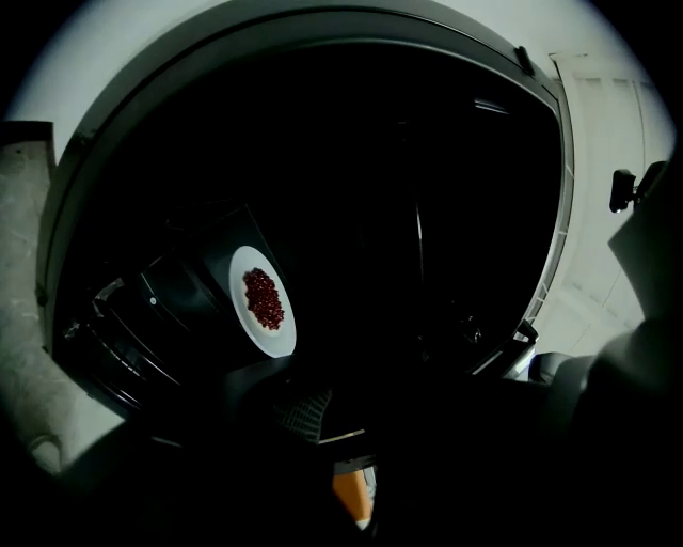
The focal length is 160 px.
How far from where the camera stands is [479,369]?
0.18m

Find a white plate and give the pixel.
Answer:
[264,300]
